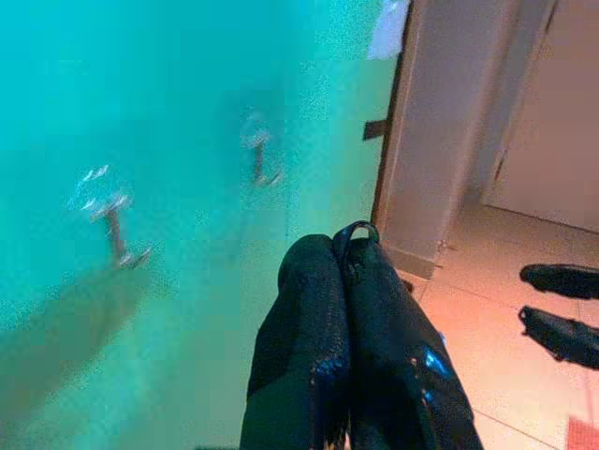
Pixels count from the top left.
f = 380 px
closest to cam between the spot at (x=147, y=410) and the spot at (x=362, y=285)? The spot at (x=362, y=285)
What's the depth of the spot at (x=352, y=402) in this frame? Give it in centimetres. About 6.2 cm
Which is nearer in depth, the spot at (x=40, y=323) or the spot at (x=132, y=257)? The spot at (x=40, y=323)
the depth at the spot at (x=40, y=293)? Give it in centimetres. About 12.4 cm
